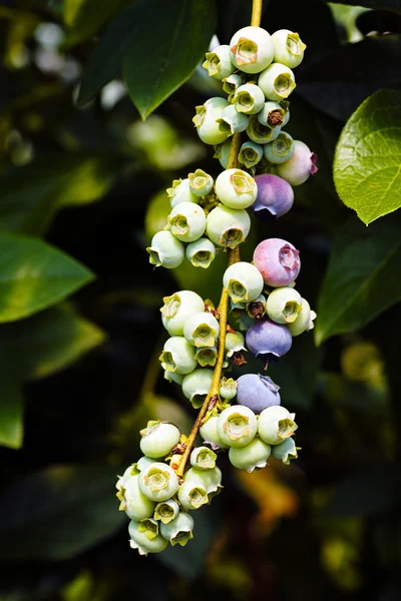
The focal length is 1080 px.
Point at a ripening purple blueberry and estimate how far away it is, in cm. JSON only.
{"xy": [277, 261], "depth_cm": 28.1}
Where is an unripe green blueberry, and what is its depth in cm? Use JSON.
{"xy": [252, 49], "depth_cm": 27.9}
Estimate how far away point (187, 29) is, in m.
0.371
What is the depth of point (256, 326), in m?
0.286
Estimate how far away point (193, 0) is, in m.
0.379
